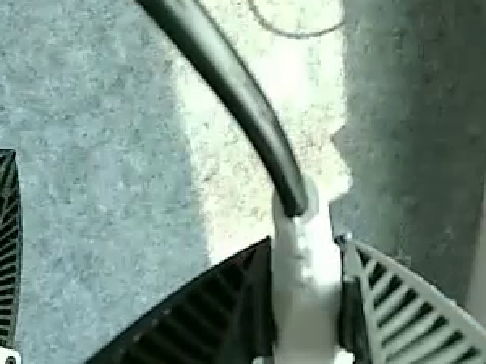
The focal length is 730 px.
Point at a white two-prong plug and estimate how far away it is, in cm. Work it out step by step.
Location: (302, 292)
Edge pixels: (271, 286), (340, 289)
Apparent span = sqrt((340 - 271)**2 + (289 - 286)**2) = 69 px
Actual span ~ 1.1 cm
Depth = focal length * actual span / apparent span = 730 * 1.1 / 69 = 11.6 cm
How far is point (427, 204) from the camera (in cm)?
53.1
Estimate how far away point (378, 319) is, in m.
0.10
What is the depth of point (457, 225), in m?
0.58
